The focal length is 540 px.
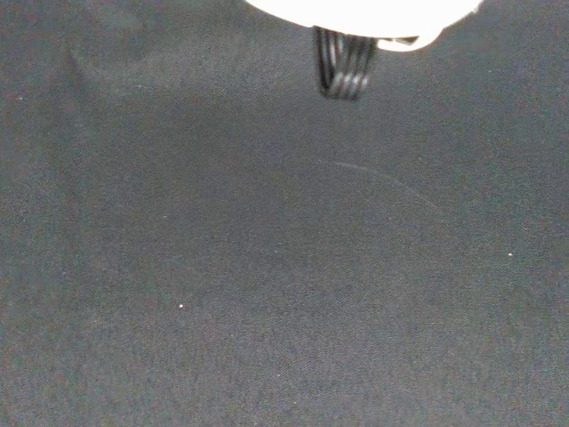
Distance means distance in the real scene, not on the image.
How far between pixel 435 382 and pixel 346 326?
47 millimetres

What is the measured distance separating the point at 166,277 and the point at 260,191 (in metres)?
0.06

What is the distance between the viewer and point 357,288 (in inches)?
9.58

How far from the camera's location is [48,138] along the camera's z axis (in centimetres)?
24.4

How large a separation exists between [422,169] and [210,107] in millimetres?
99

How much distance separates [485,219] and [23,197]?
0.676 feet

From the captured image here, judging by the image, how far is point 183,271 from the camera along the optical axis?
245 millimetres

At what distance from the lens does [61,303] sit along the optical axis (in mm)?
246

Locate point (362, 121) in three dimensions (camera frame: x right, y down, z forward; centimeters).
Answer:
(3.3, -4.1, 24.2)

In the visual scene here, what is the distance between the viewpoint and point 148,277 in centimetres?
24.5

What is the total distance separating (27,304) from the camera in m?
0.25

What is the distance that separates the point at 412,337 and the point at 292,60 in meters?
0.14

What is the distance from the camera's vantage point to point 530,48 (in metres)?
0.24

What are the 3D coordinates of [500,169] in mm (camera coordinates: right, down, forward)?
(94, -20, 241)

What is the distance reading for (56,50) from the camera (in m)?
0.24

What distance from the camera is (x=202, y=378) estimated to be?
0.24 meters

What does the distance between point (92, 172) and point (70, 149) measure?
0.045ft

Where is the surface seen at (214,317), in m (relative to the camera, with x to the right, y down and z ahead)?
(-0.033, 0.046, 0.245)
